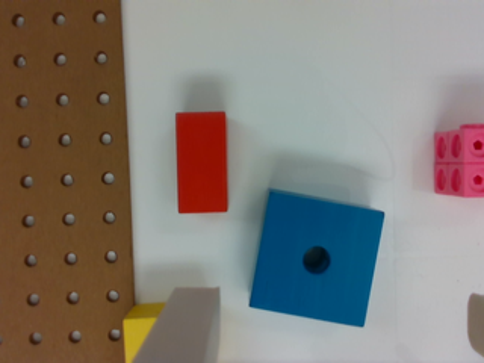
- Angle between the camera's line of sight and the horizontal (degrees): 89 deg
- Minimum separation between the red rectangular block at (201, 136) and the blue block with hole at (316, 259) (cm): 2.2 centimeters
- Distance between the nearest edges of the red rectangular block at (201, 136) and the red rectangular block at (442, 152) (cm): 13.0 centimeters
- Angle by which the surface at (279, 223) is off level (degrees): 1 deg
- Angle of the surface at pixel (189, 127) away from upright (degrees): 89 deg
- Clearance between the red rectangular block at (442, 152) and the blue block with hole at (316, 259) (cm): 5.1 centimeters
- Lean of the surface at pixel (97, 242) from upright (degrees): 89 deg
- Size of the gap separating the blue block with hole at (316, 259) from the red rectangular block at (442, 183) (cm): 4.2 centimeters
